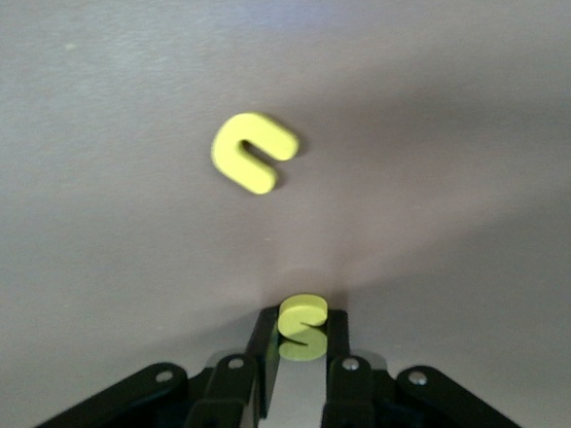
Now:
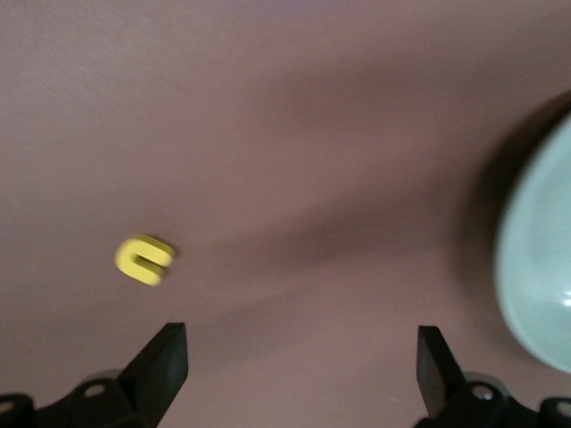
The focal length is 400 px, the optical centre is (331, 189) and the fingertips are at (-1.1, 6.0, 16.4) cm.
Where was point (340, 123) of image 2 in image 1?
out of view
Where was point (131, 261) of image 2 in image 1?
[235, 153]
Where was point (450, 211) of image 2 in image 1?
out of view
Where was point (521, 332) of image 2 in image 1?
out of view
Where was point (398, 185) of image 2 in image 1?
out of view
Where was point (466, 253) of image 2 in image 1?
out of view
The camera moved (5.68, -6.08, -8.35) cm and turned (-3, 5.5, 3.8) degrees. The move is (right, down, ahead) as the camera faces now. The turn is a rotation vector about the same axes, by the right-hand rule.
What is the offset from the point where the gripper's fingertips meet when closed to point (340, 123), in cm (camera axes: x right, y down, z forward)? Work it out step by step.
Same point in image 1: out of view, so can't triangulate
Depth by eye ≈ 20.7 cm
Right of the camera = (x − centre x) × depth / focal length = (340 − 331) × 20.7 / 400 = 0.5 cm
Down from the camera = (y − centre y) × depth / focal length = (123 − 189) × 20.7 / 400 = -3.4 cm
From the fingertips = (right, down, depth) − fingertips = (0.5, -3.4, 20.7) − (-1.1, 6.0, 16.4) = (1.6, -9.4, 4.3) cm
If I closed now, would that point be between the fingertips? no
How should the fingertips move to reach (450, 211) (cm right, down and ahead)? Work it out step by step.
Same point in image 1: out of view, so can't triangulate
Depth by eye ≈ 22.9 cm
Right of the camera = (x − centre x) × depth / focal length = (450 − 331) × 22.9 / 400 = 6.8 cm
Down from the camera = (y − centre y) × depth / focal length = (211 − 189) × 22.9 / 400 = 1.3 cm
From the fingertips = (right, down, depth) − fingertips = (6.8, 1.3, 22.9) − (-1.1, 6.0, 16.4) = (7.9, -4.7, 6.5) cm
If I closed now, would that point be between the fingertips? no
